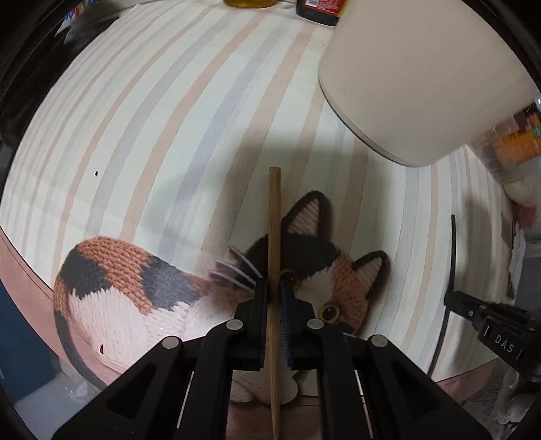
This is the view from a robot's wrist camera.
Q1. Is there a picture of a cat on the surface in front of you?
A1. Yes, there is.

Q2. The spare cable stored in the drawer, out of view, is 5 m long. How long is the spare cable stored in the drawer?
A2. The spare cable in the drawer is 5 m long.

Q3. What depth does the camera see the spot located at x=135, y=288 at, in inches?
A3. 5.2 in

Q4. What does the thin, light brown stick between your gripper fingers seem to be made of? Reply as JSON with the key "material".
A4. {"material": "wood"}

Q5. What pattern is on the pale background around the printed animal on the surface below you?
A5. Stripes

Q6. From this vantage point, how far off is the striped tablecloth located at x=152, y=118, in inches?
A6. 5.6 in

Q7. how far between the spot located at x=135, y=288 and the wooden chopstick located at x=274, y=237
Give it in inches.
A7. 4.5 in

